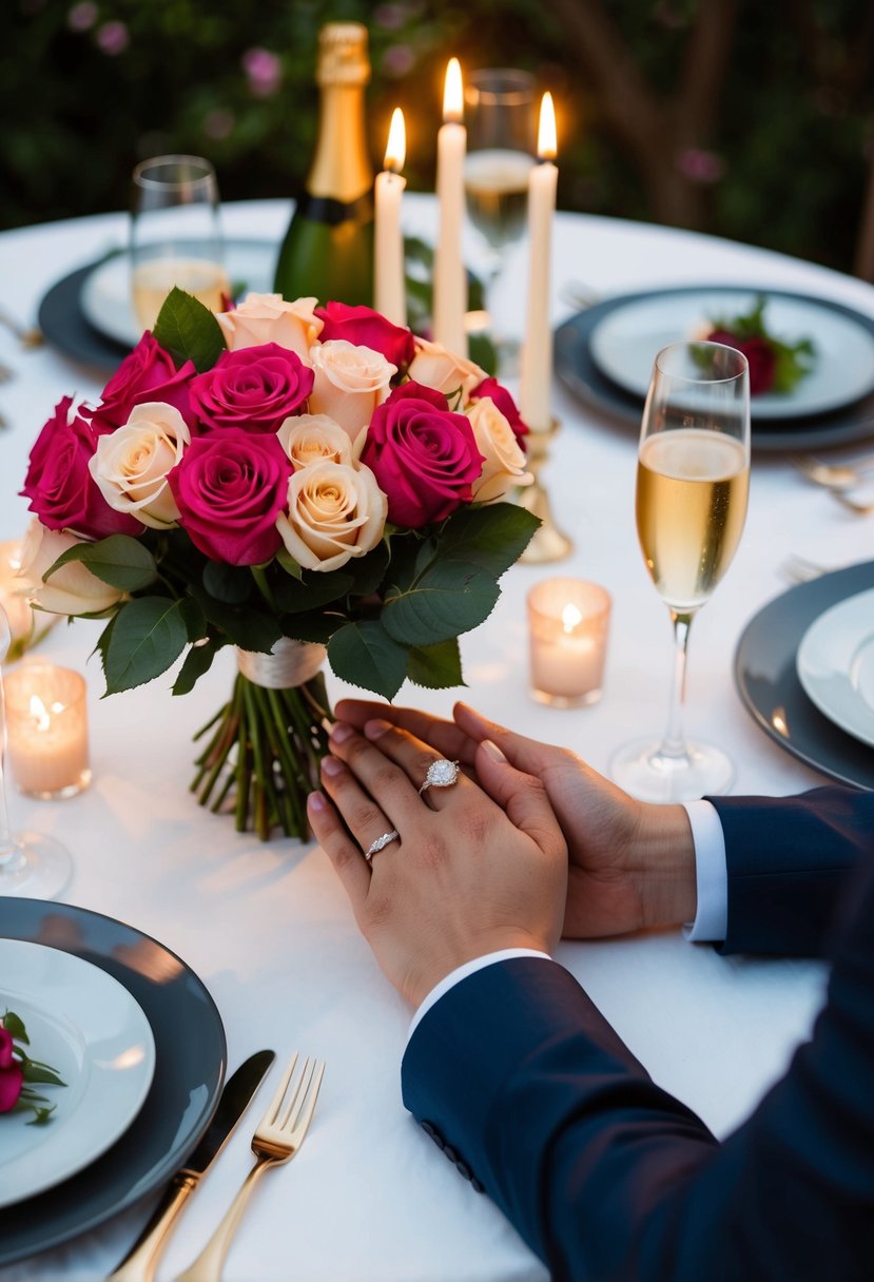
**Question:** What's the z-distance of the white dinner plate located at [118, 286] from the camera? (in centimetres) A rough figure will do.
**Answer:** About 161 cm.

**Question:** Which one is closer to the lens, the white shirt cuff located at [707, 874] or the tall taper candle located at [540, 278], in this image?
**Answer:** The white shirt cuff.

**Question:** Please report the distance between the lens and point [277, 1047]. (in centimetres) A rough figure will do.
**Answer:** About 100 cm.

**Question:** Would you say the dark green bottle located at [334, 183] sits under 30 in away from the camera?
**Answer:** No.

